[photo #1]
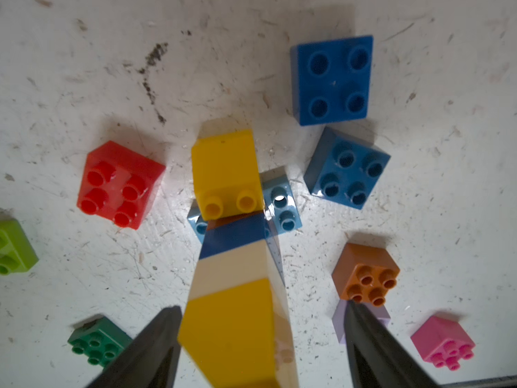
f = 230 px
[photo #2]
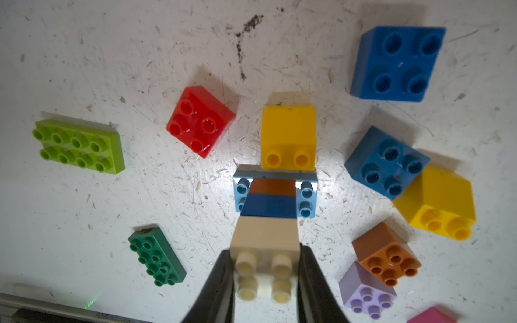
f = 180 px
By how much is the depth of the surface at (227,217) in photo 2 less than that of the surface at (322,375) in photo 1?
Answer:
7.5 centimetres
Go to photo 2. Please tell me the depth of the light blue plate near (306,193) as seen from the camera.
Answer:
13.4 centimetres
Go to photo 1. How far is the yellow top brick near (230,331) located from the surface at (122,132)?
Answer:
11.0 centimetres
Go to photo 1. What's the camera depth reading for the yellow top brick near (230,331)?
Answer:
7.1 centimetres
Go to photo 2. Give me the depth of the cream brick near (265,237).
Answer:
7.7 centimetres
